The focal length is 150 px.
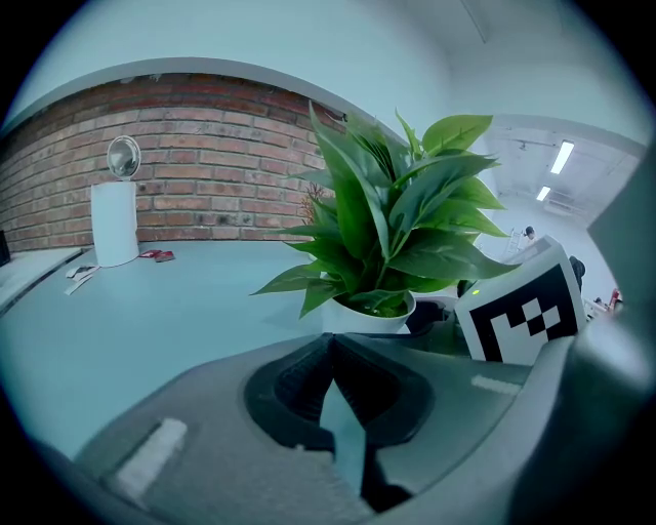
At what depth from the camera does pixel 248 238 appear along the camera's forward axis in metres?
0.604

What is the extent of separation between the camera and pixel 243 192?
53.3 centimetres

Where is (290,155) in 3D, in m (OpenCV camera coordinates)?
(-0.163, -0.445, 0.572)

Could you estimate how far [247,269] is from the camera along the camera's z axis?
35.5 cm

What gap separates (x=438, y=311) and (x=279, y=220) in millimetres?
648

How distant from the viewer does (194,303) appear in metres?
0.203

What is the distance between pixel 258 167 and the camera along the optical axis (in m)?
0.528

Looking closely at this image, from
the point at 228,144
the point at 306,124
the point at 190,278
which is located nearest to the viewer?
the point at 190,278

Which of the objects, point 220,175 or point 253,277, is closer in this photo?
point 253,277

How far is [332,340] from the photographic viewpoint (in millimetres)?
98

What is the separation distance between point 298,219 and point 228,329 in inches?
23.14

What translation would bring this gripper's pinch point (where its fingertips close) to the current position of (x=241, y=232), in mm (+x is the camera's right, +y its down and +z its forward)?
(-367, -169, 470)

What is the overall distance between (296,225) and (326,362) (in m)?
0.664

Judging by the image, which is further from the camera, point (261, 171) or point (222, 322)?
point (261, 171)

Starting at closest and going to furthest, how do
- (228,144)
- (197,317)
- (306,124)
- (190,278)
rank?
(197,317)
(190,278)
(228,144)
(306,124)

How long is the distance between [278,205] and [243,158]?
236mm

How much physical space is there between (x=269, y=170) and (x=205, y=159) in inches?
9.82

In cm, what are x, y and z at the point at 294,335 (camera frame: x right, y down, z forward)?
(-4.7, 10.3, 19.6)

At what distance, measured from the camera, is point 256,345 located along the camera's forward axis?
16.8 centimetres

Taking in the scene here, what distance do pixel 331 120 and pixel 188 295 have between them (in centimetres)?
86.0

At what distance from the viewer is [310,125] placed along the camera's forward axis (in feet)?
1.820

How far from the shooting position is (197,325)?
166mm

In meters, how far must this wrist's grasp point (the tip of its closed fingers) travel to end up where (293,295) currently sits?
0.193

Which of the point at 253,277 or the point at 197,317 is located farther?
the point at 253,277

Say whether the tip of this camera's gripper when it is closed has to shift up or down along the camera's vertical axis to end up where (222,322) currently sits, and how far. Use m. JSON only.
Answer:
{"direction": "down", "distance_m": 0.035}

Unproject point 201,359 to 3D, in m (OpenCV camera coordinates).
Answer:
(-0.143, 0.111, 0.126)
